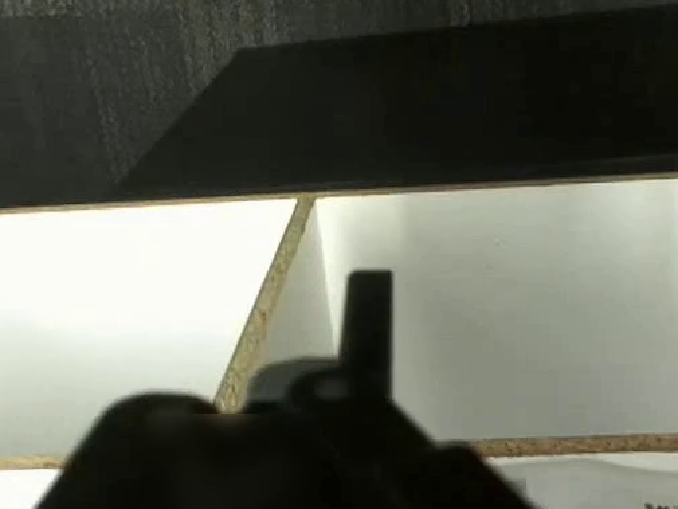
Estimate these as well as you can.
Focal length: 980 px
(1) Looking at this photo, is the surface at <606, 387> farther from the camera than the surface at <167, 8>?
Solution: Nope
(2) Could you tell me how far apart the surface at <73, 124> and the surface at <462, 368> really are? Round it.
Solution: Just about 70 cm.
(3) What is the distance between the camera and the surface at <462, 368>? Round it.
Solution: Approximately 71 cm.
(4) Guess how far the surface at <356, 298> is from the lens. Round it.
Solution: Close to 15 cm.
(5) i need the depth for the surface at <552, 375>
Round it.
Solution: About 70 cm from the camera.
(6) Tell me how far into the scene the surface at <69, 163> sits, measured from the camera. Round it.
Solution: Roughly 124 cm from the viewpoint.
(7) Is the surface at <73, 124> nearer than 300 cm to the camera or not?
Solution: Yep
